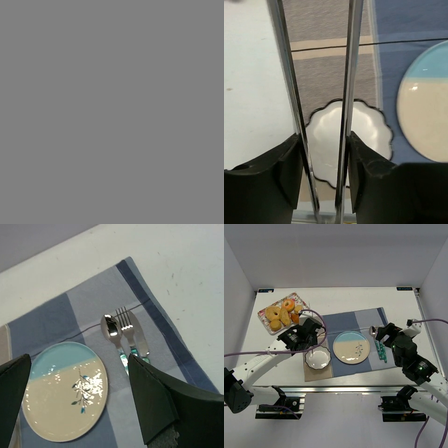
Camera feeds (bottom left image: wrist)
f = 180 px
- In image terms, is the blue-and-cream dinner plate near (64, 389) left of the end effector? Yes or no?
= yes
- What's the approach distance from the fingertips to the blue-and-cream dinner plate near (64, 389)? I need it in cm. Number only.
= 8.2
